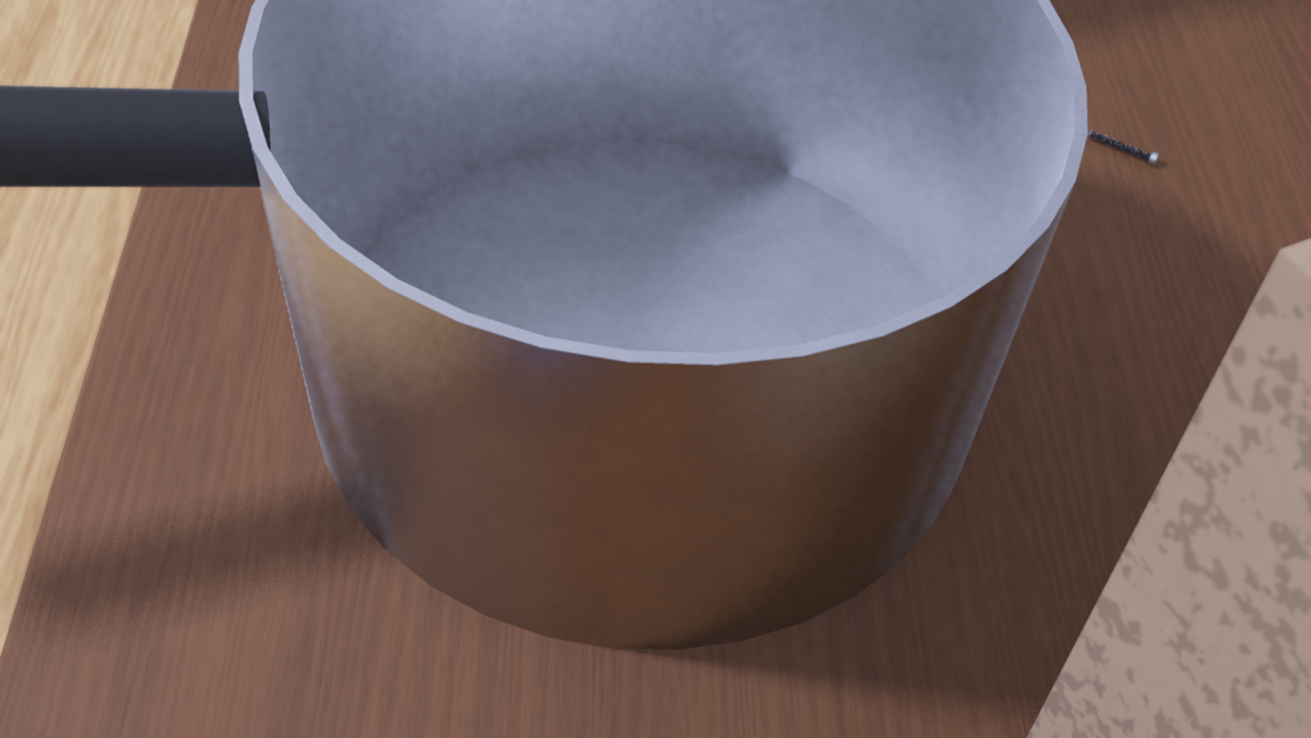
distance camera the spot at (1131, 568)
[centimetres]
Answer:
Around 21.9 centimetres
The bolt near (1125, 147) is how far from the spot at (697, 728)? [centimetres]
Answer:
Around 26.7 centimetres
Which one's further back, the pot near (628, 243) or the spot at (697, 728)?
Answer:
The pot near (628, 243)
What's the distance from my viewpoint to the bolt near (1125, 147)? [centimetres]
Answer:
Around 51.8 centimetres
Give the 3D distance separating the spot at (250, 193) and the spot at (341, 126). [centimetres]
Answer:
Around 7.4 centimetres
